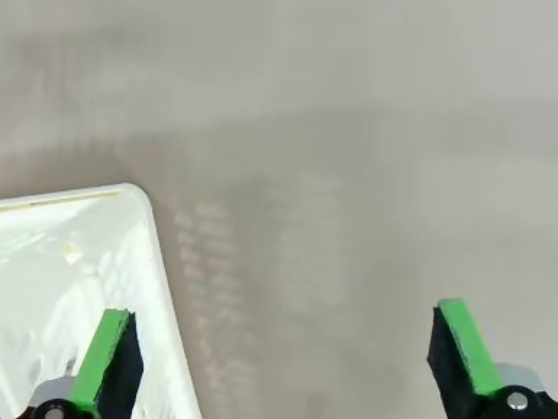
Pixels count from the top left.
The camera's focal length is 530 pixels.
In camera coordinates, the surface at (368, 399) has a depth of 0.335 meters.
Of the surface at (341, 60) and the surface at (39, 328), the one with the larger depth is the surface at (341, 60).
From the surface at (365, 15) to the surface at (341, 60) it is 0.028 meters.
